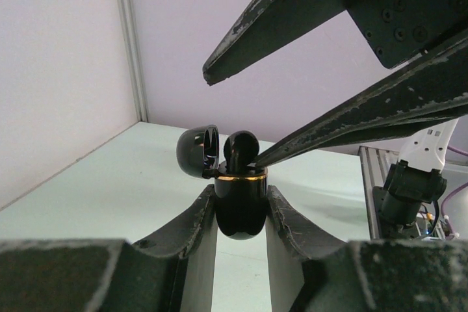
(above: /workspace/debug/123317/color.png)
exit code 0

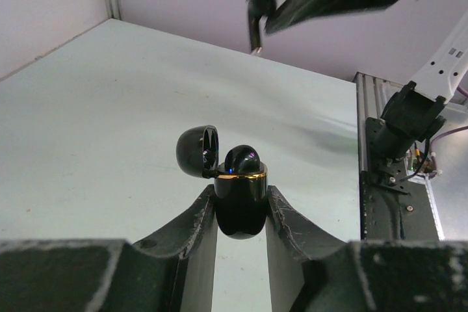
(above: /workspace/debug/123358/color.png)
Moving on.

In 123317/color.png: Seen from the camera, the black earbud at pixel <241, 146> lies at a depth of 0.11 metres.
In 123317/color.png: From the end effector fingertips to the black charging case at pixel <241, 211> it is 0.04 metres.
